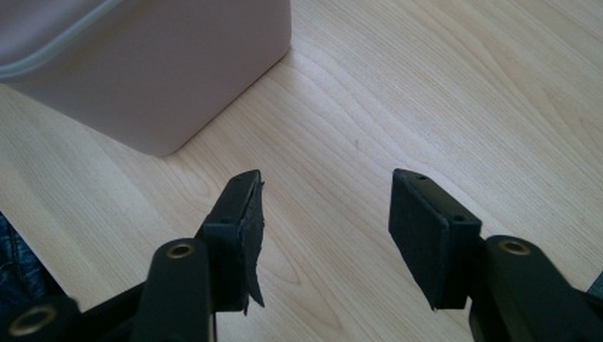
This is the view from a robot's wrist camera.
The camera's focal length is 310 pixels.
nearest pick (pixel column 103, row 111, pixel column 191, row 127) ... Pixel column 103, row 111.
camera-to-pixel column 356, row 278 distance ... 21.0 cm.
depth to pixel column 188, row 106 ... 19.5 cm.
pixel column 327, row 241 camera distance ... 21.5 cm.
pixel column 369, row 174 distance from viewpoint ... 22.5 cm.
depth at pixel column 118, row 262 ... 21.4 cm.
